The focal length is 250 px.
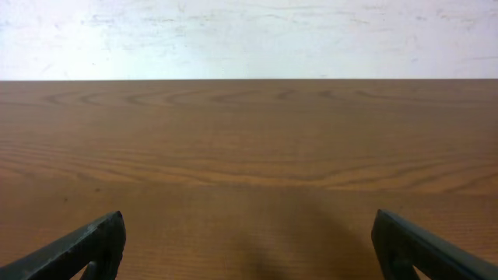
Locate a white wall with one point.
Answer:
(249,35)

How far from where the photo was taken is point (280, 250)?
0.826 ft

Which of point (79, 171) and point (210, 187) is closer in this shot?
point (210, 187)

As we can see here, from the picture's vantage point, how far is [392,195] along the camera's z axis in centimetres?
30.1

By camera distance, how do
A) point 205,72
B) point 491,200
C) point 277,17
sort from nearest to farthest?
point 491,200
point 277,17
point 205,72

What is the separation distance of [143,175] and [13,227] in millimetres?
149

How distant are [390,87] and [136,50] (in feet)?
1.891

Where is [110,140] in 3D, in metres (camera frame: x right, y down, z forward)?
(-0.228, 0.002, 0.422)

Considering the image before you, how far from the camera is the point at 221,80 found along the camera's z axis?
0.604 m

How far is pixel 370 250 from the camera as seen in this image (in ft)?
0.813

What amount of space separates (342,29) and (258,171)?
1.218 feet

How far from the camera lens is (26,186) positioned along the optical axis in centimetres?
34.3

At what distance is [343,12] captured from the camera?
1.655ft

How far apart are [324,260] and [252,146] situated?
0.638ft

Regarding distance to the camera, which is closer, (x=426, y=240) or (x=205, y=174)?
(x=426, y=240)

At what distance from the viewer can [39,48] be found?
61.0 cm

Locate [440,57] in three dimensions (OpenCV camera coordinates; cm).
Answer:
(40.9, -17.3, 52.9)

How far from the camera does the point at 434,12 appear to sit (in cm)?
48.7
